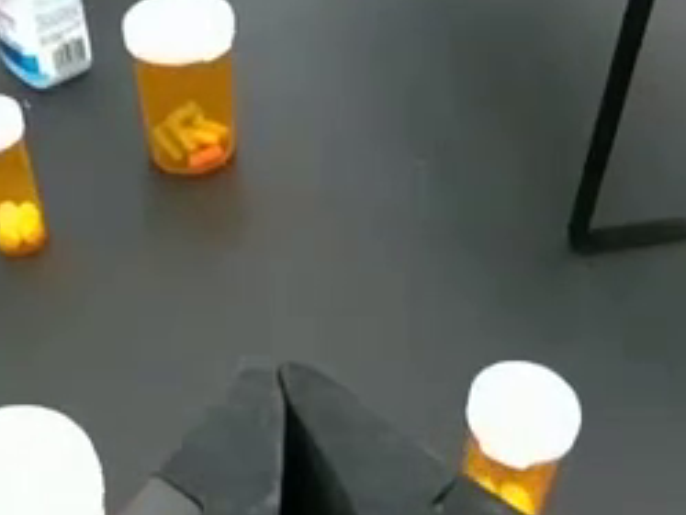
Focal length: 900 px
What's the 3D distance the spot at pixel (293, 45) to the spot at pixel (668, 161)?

about 0.188 meters

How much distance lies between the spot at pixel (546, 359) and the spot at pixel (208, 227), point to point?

about 0.142 meters

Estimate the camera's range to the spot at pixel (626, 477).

about 0.297 meters

